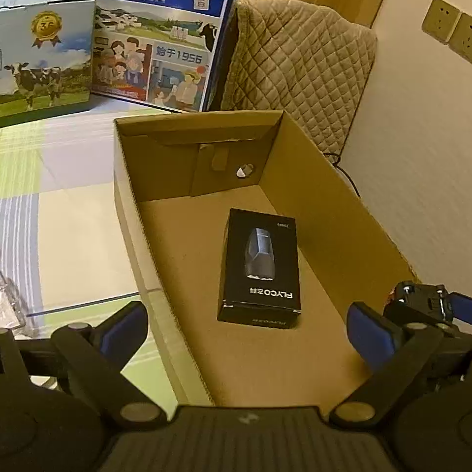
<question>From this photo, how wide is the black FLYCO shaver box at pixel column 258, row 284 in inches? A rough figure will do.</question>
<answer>3 in</answer>
